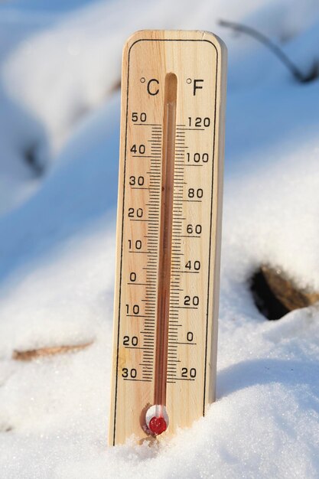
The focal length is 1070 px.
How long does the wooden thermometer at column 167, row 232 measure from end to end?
18.1 centimetres
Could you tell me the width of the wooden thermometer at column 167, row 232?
4.6 centimetres
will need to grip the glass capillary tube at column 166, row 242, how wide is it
0.4 centimetres
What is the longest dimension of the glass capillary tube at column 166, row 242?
15.5 centimetres
